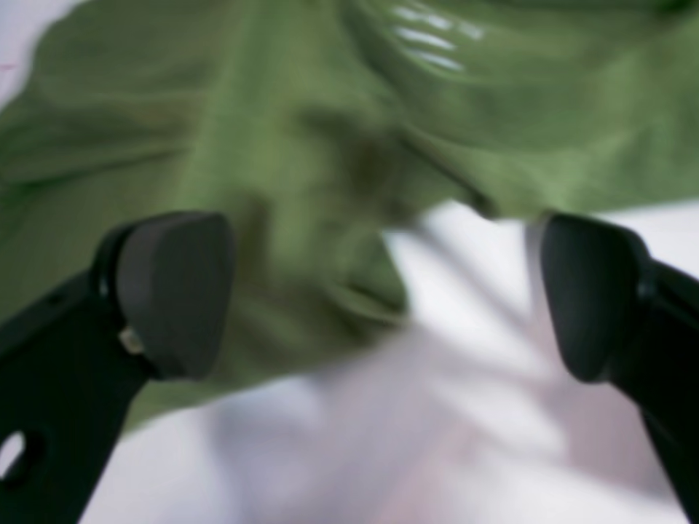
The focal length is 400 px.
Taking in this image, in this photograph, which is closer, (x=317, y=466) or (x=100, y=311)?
(x=100, y=311)

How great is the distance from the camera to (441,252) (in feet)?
0.510

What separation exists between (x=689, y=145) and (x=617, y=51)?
0.042 meters

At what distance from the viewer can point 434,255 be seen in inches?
6.13

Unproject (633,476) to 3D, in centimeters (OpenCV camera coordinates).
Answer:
(8.7, 6.6, 11.4)

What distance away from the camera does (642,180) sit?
124mm

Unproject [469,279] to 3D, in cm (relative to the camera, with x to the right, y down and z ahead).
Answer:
(4.6, 0.7, 15.0)

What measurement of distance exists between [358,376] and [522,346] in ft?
0.227

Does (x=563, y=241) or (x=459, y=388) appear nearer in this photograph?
(x=563, y=241)

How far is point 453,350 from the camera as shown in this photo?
0.490ft

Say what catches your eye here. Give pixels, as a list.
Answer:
- t-shirt (244, 146)

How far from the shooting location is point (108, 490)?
0.838 ft

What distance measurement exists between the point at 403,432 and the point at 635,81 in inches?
6.00

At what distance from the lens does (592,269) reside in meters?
0.070

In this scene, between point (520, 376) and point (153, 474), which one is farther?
point (153, 474)

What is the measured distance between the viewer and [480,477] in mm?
138

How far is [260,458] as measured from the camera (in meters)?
0.193
